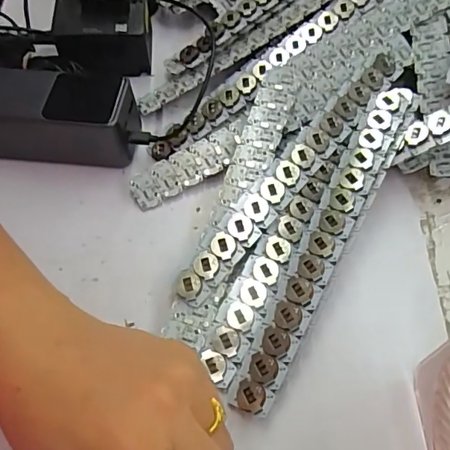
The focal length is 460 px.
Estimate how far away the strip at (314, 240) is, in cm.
31.5
